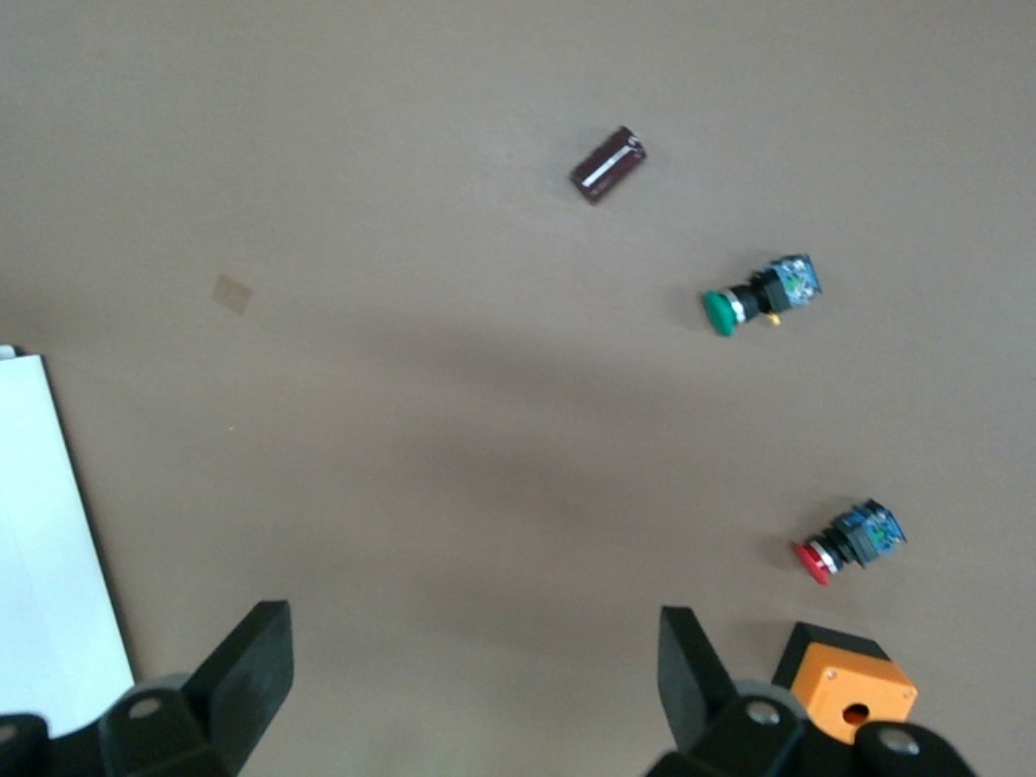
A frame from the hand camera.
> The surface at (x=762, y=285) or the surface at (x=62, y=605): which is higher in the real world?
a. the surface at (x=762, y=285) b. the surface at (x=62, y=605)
b. the surface at (x=62, y=605)
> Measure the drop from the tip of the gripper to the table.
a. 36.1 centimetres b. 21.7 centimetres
a. 36.1 centimetres
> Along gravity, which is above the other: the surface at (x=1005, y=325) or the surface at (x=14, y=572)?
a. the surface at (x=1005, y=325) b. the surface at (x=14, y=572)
b. the surface at (x=14, y=572)
